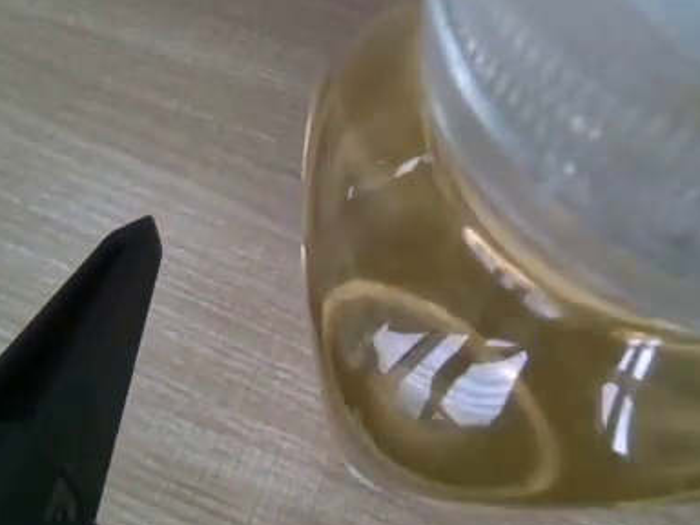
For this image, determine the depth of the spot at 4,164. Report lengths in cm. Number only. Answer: 23.9
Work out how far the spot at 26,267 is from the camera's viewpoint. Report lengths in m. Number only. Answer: 0.220
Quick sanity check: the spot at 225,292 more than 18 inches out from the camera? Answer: no
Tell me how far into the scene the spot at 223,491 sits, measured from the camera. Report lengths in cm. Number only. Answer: 18.7
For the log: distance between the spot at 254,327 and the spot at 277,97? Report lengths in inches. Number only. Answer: 4.1
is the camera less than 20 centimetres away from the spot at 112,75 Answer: no
